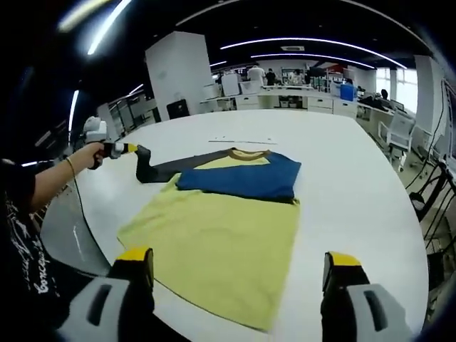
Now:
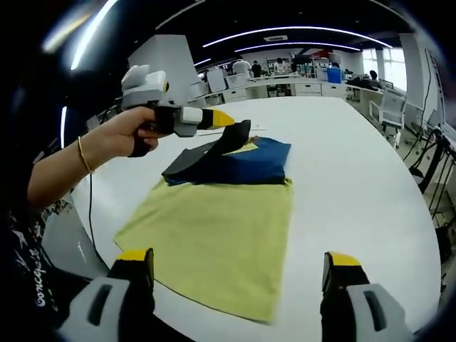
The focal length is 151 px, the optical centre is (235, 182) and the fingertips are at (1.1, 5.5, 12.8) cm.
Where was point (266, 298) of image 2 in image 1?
[266, 309]
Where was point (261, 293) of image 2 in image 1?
[261, 304]
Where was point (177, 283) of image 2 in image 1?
[177, 286]
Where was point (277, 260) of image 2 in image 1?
[280, 276]
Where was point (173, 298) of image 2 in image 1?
[173, 299]
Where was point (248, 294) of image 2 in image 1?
[248, 304]
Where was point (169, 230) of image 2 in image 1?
[174, 234]
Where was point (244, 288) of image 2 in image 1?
[246, 298]
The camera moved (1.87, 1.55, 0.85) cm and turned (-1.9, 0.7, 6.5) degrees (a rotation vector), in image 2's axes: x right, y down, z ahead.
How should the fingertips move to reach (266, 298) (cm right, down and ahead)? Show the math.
Match in image 1: (266, 309)
Lens distortion: too large to triangulate
Depth ≈ 13.7 cm
Right of the camera ≈ 3.6 cm
Down from the camera ≈ 13.9 cm
Offset = (right, down, depth) − fingertips = (3.6, 13.9, 13.7) − (1.1, 5.5, 12.8) = (2.5, 8.4, 0.9) cm
Would the fingertips close on that exact spot? no
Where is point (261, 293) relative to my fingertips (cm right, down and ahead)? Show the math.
Match in image 1: (261, 304)
Lens distortion: too large to triangulate
Depth ≈ 14.4 cm
Right of the camera ≈ 3.1 cm
Down from the camera ≈ 13.4 cm
Offset = (right, down, depth) − fingertips = (3.1, 13.4, 14.4) − (1.1, 5.5, 12.8) = (2.0, 7.9, 1.6) cm
Would the fingertips close on that exact spot? no
